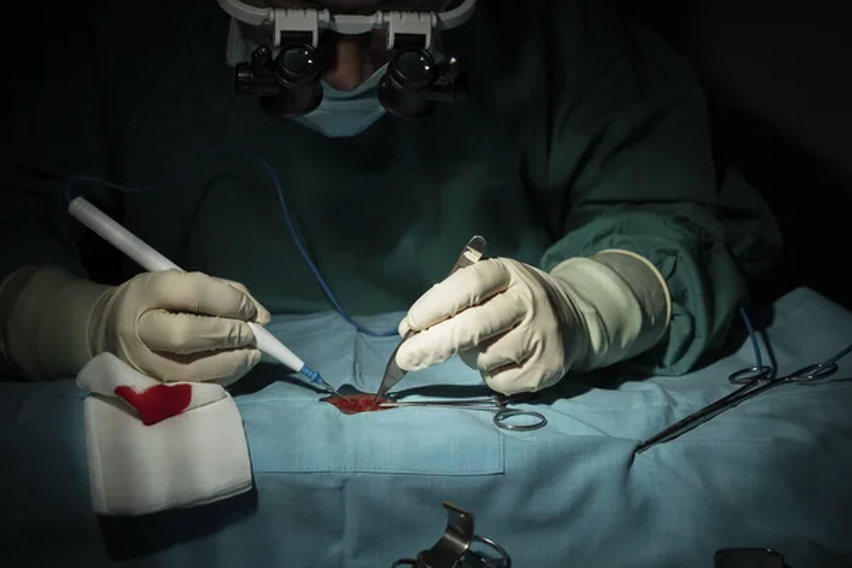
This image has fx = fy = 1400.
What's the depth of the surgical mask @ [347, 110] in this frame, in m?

The surgical mask @ [347, 110] sits 1.147 meters from the camera.

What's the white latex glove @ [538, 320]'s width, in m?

Width-wise, the white latex glove @ [538, 320] comes in at 0.092 meters.

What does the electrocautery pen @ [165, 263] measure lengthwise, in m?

The longest side of the electrocautery pen @ [165, 263] is approximately 0.265 meters.

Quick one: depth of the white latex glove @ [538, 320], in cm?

The range from the camera to the white latex glove @ [538, 320] is 106.7 centimeters.

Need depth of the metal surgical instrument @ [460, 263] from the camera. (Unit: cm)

The metal surgical instrument @ [460, 263] is at a depth of 108.4 centimeters.

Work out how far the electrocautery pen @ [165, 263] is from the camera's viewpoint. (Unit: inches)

Along the camera's viewing axis, the electrocautery pen @ [165, 263] is 43.7 inches out.

